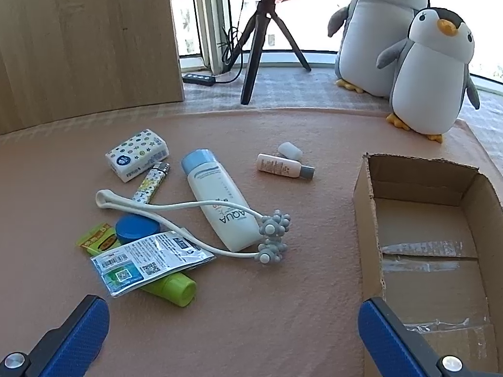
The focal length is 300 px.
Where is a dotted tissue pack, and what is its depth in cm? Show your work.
Pixel: (136, 155)
Edges: (113, 170), (162, 138)
Size in pixels = sqrt((162 - 113)^2 + (170 - 138)^2) = 59 px
Physical size ≈ 7.9 cm
Depth = focal length * physical size / size in pixels = 300 * 7.9 / 59 = 40.2 cm
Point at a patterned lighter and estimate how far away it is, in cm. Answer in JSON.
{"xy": [151, 183], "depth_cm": 36.3}
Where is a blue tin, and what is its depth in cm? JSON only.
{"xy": [136, 228], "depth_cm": 31.3}
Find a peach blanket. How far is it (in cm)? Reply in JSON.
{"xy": [240, 340], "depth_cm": 24.6}
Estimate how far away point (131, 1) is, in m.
0.38
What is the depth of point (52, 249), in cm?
32.1
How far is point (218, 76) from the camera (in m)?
0.56
